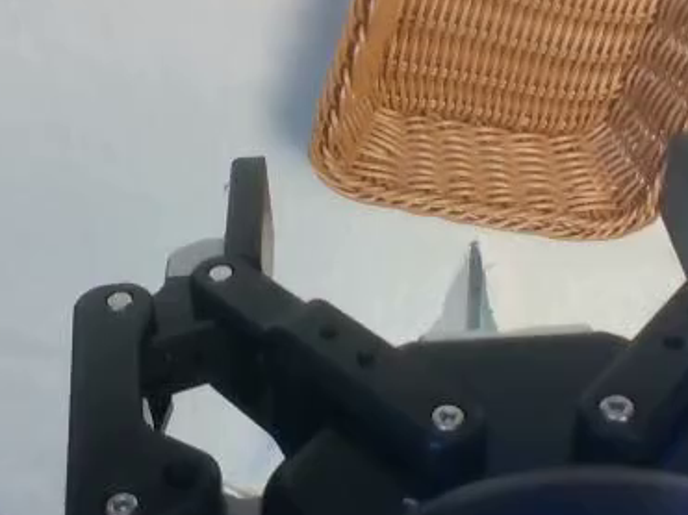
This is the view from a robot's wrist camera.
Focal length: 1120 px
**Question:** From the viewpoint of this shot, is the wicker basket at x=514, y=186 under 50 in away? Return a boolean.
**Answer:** true

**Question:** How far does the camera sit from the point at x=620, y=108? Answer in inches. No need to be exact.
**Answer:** 24 in

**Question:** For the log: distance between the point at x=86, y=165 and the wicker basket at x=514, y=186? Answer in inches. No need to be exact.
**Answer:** 10 in

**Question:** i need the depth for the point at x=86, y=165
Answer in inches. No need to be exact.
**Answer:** 26 in

